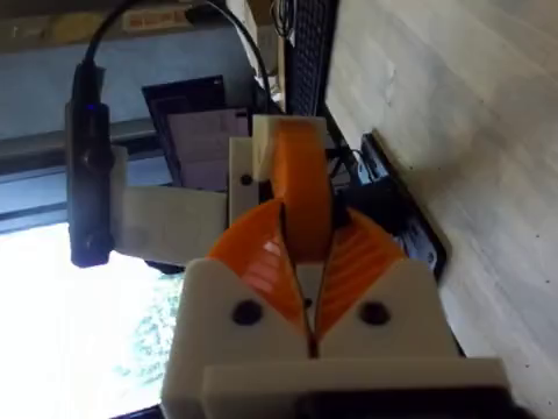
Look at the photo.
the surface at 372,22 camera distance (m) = 0.5
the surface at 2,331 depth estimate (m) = 3.3
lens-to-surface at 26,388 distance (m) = 3.1
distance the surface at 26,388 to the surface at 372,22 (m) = 3.5
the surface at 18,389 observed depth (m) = 3.1
